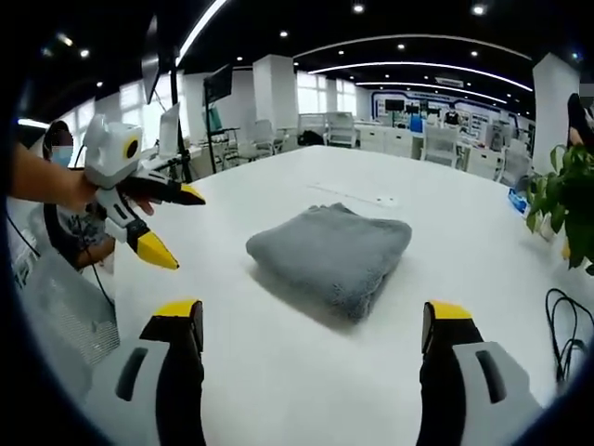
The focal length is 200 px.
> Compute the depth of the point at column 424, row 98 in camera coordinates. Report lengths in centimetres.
466.3 centimetres.
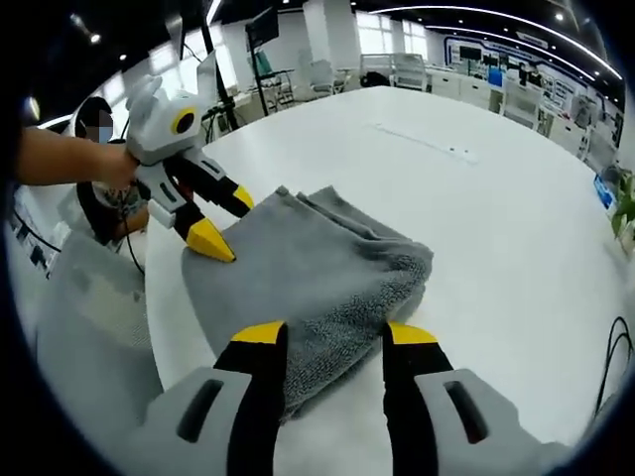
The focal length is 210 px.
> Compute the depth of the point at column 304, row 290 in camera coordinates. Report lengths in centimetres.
14.0 centimetres.
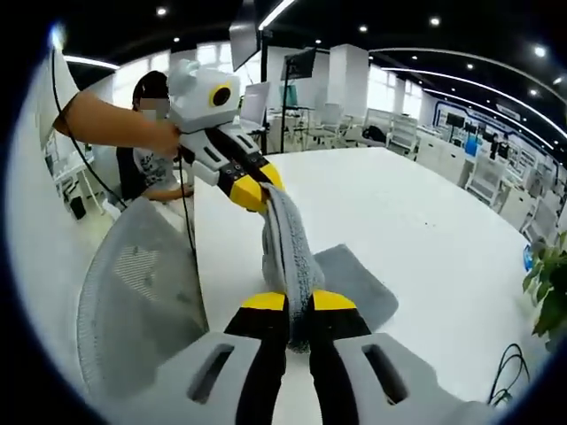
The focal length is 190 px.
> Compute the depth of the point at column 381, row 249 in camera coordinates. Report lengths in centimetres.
39.4 centimetres.
